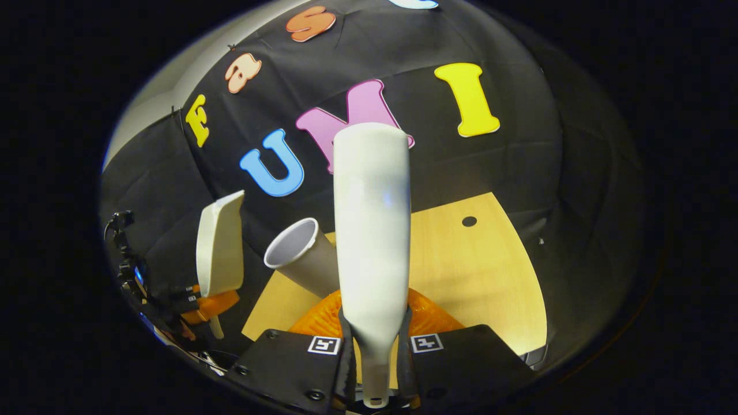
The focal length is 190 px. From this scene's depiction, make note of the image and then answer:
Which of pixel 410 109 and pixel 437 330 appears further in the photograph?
pixel 410 109

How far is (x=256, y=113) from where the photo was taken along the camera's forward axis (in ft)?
1.574

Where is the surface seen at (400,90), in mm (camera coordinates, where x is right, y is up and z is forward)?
(102, 433, 401)

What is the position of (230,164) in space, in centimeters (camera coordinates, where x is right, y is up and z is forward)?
(-56.7, 29.3, 61.7)

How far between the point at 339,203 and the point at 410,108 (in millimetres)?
531

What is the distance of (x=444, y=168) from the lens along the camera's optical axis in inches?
21.86

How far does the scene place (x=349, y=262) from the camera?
0.293ft

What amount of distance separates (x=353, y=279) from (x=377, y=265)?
0.015 meters

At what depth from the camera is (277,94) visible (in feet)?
1.453

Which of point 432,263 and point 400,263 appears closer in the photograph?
point 400,263

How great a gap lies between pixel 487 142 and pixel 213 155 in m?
1.070

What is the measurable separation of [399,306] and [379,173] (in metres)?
0.077

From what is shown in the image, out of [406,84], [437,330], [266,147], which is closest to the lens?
[437,330]

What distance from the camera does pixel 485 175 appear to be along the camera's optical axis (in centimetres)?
54.4

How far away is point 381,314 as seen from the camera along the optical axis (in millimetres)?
90

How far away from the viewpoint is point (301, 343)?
0.063 meters

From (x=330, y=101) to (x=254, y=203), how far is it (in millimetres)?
573

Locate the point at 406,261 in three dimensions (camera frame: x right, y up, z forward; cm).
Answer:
(2.1, -2.0, 9.2)

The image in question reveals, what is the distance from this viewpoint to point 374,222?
83 mm

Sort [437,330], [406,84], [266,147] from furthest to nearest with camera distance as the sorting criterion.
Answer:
[266,147] → [406,84] → [437,330]

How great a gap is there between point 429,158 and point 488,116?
26.8 cm

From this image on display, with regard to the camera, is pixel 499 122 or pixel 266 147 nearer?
pixel 499 122

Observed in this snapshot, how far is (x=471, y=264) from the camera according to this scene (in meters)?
0.424
